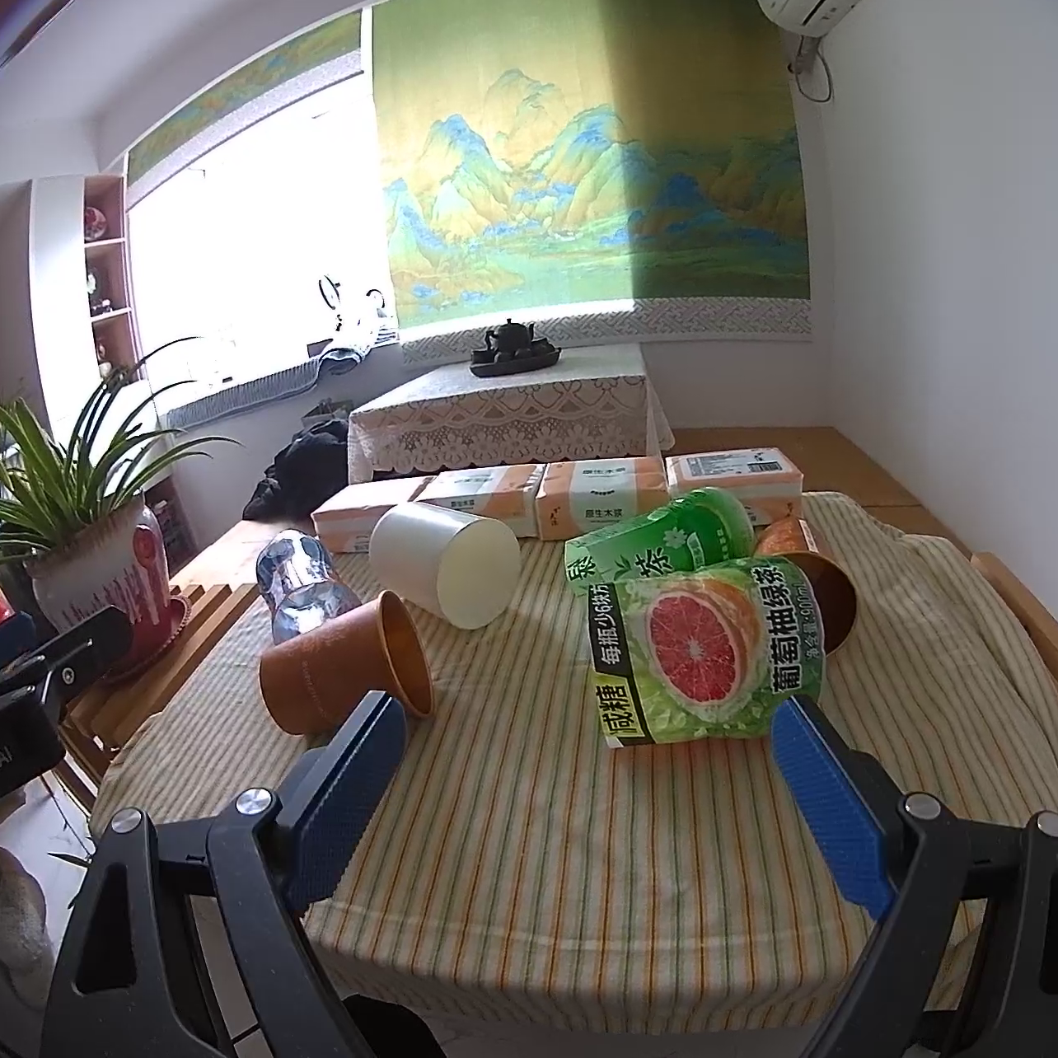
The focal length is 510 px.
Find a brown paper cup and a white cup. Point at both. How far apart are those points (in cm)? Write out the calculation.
Brown paper cup: pixel (344, 662), depth ≈ 23.3 cm
White cup: pixel (448, 565), depth ≈ 30.9 cm
Difference in the image plane ≈ 6.0 cm
Depth difference = 30.9 - 23.3 = 7.6 cm
Total distance = sqrt(difference in the image plane^2 + depth difference^2) = sqrt(6.0^2 + 7.6^2) = 9.7 cm
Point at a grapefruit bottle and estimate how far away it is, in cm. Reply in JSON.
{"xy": [704, 651], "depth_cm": 19.9}
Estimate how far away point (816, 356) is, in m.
1.600
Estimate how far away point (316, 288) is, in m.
1.970
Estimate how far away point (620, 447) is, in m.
1.098
